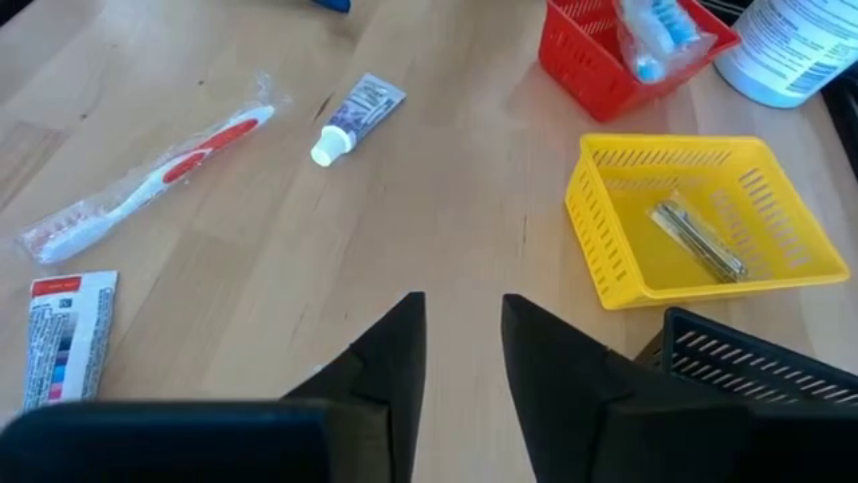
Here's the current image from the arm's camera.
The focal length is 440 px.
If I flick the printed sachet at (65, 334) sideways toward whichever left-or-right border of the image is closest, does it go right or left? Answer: left
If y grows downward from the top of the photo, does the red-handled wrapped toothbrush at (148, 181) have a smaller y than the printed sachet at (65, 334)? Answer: yes
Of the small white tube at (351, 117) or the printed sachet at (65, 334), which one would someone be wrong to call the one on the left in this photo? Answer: the small white tube
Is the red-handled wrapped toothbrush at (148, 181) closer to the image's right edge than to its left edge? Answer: no
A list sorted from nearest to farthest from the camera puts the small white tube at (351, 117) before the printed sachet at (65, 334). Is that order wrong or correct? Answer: wrong
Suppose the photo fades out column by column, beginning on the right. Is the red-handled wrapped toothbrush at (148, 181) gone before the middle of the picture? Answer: no
